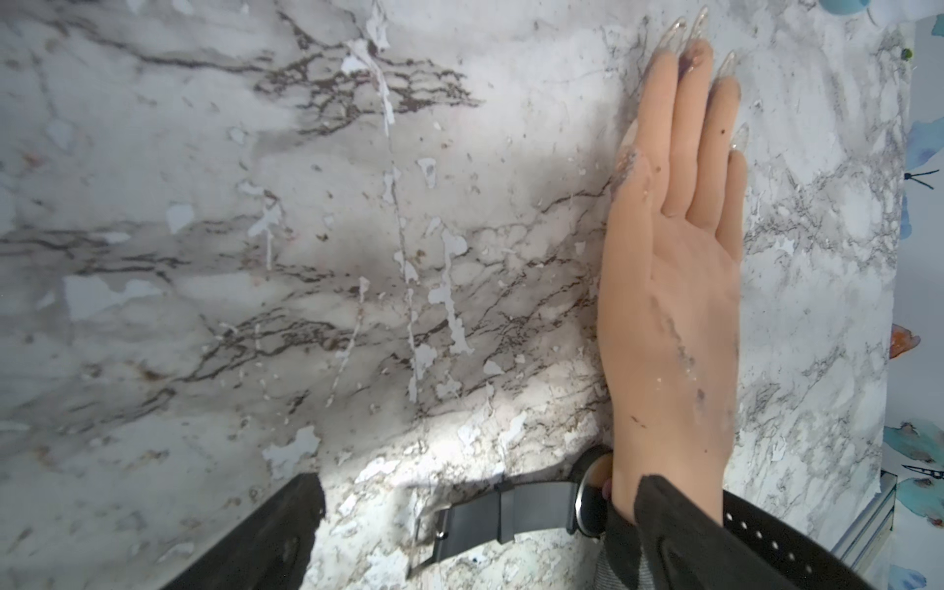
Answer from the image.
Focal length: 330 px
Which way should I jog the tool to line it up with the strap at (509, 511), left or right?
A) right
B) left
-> A
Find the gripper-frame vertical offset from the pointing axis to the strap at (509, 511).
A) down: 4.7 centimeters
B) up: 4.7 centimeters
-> A
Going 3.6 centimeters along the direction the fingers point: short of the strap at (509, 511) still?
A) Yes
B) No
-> B
